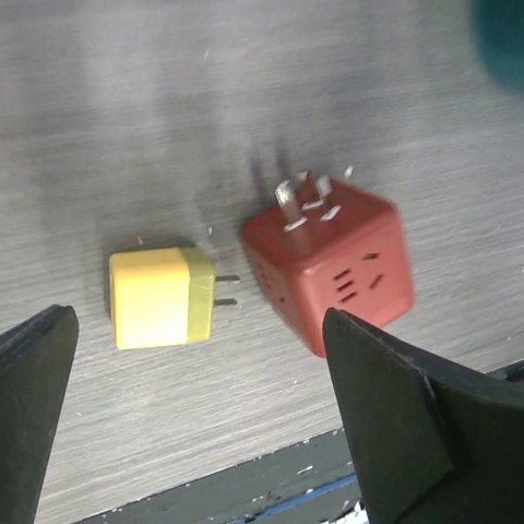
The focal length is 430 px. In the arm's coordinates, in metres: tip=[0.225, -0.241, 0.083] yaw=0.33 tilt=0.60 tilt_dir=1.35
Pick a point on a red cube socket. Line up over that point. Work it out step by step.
Red cube socket: pixel (329, 269)
Going straight down, the gripper lands at: (169, 275)
Gap right in the picture ~ 0.057 m
Gap up in the picture ~ 0.007 m
Picture right, in the arm's axes = (cos(yaw), sin(yaw)) = (cos(0.33), sin(0.33)) = (0.946, 0.324)
Picture up, in the arm's axes = (-sin(yaw), cos(yaw)) = (-0.324, 0.946)
Move = gap right * picture right + gap up * picture up = 0.057 * (0.946, 0.324) + 0.007 * (-0.324, 0.946) = (0.052, 0.025) m
Target = tip + move = (0.225, -0.241) + (0.052, 0.025) = (0.277, -0.216) m
Length of the move = sqrt(0.052**2 + 0.025**2) = 0.058 m
Lined up before the move (within 0.02 m)? 0.058 >= 0.02, so no
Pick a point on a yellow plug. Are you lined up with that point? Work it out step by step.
Yellow plug: pixel (159, 297)
Going straight down, the gripper lands at: (169, 275)
Gap right in the picture ~ -0.004 m
Gap up in the picture ~ -0.009 m
Picture right, in the arm's axes = (cos(yaw), sin(yaw)) = (cos(0.33), sin(0.33)) = (0.946, 0.324)
Picture up, in the arm's axes = (-sin(yaw), cos(yaw)) = (-0.324, 0.946)
Move = gap right * picture right + gap up * picture up = -0.004 * (0.946, 0.324) + (-0.009) * (-0.324, 0.946) = (-0.001, -0.010) m
Target = tip + move = (0.225, -0.241) + (-0.001, -0.010) = (0.224, -0.251) m
Length of the move = sqrt((-0.001)**2 + (-0.010)**2) = 0.010 m
Lined up (within 0.02 m)? 0.010 < 0.02, so yes
